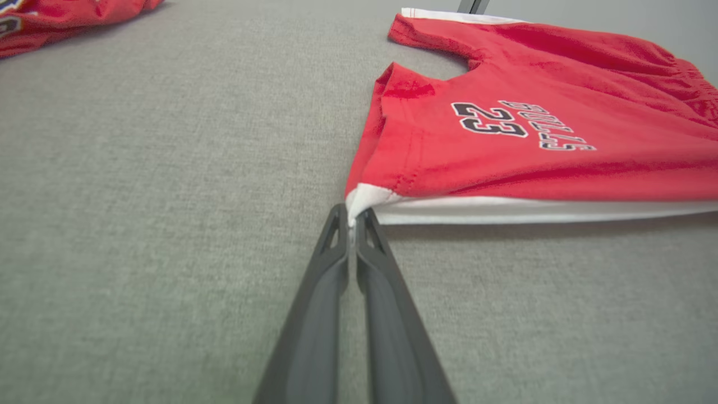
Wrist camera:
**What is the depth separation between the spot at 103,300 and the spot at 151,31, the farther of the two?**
120 mm

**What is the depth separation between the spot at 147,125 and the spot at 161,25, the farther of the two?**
80 mm

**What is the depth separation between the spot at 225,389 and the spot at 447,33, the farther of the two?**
166 mm

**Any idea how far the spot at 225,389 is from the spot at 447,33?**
302 mm

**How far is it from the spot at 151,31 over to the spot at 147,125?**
132 mm

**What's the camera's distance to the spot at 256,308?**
103 mm

